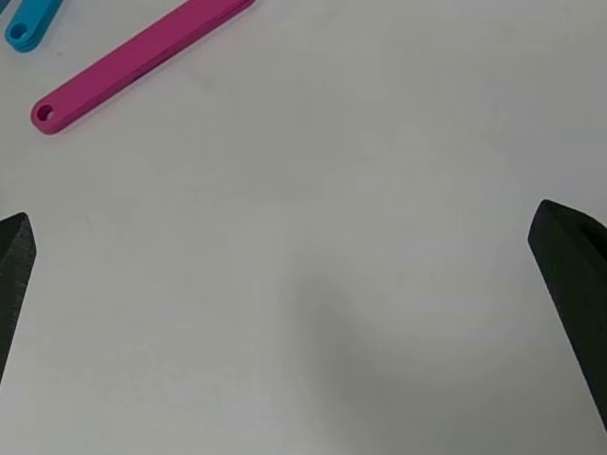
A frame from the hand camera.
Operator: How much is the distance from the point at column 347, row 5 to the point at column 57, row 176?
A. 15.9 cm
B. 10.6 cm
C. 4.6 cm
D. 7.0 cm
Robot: A.
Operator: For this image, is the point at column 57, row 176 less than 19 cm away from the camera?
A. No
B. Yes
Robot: A.
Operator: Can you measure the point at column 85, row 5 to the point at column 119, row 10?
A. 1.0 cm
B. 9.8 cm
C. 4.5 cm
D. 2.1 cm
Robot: D.
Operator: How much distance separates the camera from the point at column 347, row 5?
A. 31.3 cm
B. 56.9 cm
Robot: A.
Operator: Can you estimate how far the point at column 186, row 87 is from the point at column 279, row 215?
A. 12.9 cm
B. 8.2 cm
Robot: B.
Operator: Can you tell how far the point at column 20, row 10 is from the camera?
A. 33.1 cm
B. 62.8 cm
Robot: A.
